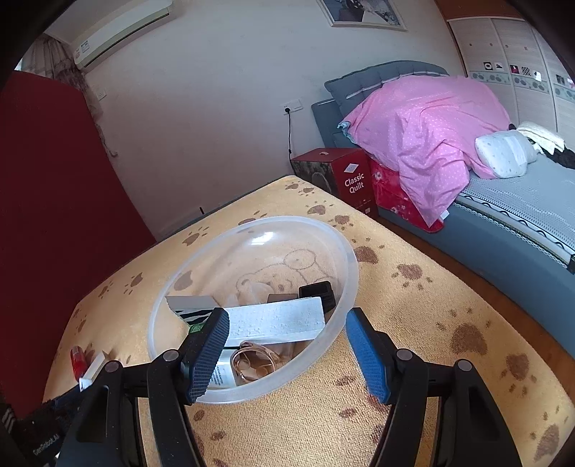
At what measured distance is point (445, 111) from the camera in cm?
69.9

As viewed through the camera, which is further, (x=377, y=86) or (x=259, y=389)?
(x=377, y=86)

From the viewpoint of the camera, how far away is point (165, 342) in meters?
0.191

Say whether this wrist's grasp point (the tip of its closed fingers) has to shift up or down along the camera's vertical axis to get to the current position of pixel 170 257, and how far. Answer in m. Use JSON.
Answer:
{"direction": "up", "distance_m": 0.029}

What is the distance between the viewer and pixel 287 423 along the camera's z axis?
11.9cm

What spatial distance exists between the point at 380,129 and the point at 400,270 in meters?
1.179

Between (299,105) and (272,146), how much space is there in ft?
1.342

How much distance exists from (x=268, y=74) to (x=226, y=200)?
1.042 meters

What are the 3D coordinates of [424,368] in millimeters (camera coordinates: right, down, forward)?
(50, 42, 62)

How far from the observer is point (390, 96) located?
3.384 ft

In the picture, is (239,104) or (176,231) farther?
(176,231)

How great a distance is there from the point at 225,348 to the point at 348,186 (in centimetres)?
126.5

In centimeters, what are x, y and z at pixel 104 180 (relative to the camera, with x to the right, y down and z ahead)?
(-117.1, -46.2, 99.0)

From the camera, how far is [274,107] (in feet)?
4.556

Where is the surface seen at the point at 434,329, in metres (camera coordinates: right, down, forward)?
(0.109, 0.057, 0.133)

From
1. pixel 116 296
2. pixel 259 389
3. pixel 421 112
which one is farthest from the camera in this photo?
pixel 421 112

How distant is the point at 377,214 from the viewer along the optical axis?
141.3 centimetres

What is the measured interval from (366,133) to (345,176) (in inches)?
12.84

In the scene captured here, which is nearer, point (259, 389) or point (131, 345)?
point (259, 389)

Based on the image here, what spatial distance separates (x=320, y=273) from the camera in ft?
0.738

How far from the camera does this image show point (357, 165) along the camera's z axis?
1224mm

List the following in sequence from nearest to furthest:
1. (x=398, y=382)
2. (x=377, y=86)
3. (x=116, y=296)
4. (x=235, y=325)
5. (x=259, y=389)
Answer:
(x=398, y=382) → (x=259, y=389) → (x=235, y=325) → (x=116, y=296) → (x=377, y=86)

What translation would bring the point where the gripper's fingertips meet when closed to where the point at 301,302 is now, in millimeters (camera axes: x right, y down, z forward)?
(9, 1, 36)

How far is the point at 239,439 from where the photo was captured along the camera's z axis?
0.379ft

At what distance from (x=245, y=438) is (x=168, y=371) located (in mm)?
106

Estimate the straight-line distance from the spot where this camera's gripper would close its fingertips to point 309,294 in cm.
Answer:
5.1

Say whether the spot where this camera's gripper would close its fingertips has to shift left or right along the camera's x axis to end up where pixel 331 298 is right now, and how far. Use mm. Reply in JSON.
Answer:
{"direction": "right", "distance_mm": 33}
